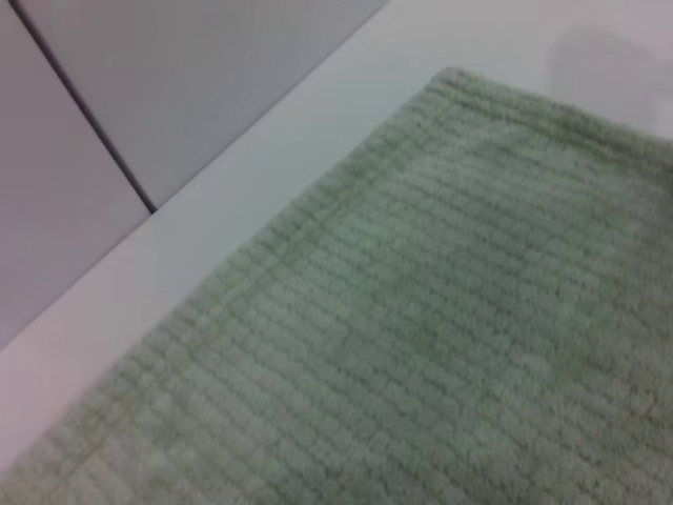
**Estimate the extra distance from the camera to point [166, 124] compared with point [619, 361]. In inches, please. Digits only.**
3.7

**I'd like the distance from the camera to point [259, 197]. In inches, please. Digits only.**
14.0

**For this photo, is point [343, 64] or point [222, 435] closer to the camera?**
point [222, 435]

